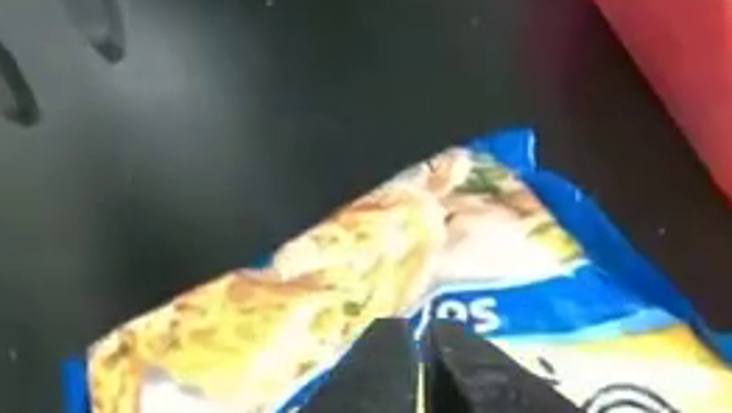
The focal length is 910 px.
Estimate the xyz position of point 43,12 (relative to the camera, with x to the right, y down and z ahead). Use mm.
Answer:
(-122, -74, 342)

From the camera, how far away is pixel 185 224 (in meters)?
0.274

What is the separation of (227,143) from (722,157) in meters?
0.147

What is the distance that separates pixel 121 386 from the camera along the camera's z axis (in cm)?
20.7

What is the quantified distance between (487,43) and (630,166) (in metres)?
0.067

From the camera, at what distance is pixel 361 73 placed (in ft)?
0.996

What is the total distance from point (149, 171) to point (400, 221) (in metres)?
0.101

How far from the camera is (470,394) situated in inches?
3.29

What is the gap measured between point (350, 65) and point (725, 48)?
0.125 metres

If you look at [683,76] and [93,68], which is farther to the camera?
[93,68]

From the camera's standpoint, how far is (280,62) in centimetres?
31.0

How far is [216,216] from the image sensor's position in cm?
27.5

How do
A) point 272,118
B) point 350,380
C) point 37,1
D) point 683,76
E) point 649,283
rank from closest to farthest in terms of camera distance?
point 350,380 → point 649,283 → point 683,76 → point 272,118 → point 37,1

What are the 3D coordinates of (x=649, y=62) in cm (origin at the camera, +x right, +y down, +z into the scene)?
(8.6, -4.4, 27.9)

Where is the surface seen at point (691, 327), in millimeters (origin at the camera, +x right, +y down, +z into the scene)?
(71, 27, 200)

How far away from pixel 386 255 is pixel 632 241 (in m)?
0.077

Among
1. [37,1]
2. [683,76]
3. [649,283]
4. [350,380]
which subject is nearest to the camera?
[350,380]

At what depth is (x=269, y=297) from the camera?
0.716ft

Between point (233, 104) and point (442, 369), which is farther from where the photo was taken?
point (233, 104)

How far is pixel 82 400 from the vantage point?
0.221 meters

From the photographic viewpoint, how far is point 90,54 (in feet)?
1.067

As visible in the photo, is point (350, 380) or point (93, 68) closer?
point (350, 380)

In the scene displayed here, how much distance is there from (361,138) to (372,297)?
0.085m
